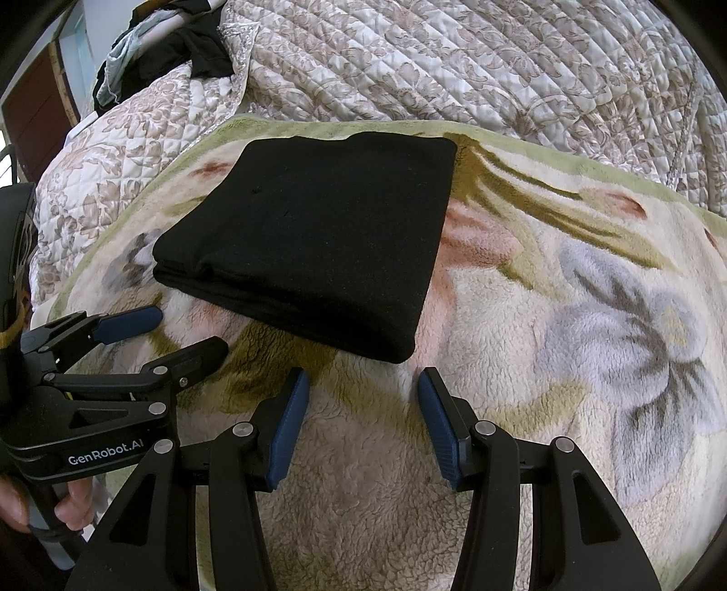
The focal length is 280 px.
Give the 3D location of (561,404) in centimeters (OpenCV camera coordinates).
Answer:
(9.2, 4.5, 9.8)

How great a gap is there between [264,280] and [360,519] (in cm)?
10.9

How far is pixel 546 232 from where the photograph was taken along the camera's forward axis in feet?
0.562

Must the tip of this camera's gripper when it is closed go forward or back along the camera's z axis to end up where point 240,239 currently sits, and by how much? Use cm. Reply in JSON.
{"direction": "forward", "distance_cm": 2.2}

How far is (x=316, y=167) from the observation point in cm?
19.6

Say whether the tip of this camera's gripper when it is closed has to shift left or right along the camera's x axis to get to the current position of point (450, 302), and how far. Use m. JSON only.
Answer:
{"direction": "right", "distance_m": 0.046}

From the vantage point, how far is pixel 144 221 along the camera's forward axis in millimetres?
247

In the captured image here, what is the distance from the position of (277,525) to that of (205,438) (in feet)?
0.172

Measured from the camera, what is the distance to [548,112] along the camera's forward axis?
0.248 meters

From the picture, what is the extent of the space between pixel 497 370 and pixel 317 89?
465mm

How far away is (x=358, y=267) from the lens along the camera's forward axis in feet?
0.397

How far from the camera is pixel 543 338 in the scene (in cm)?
12.3

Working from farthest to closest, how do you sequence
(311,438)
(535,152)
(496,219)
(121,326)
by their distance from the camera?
(535,152), (496,219), (121,326), (311,438)

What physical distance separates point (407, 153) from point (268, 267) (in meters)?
0.142

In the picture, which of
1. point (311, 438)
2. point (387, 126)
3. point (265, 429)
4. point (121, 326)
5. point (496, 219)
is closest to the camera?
point (265, 429)

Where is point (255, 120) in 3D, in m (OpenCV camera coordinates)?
(-0.184, -0.320, 0.384)

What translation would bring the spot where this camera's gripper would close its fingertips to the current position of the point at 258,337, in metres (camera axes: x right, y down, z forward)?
(-0.053, -0.020, 0.006)

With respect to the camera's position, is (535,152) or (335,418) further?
(535,152)

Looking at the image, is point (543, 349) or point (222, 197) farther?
point (222, 197)

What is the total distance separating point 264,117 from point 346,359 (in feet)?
1.563

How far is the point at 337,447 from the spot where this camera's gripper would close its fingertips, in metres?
0.036

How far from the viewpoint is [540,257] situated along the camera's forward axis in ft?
0.516

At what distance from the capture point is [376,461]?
97 mm

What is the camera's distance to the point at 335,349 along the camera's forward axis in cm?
12.9

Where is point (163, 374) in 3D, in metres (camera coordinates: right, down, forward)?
(-0.082, 0.029, 0.093)

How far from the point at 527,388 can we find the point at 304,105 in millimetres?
502

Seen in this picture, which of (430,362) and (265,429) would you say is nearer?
(265,429)
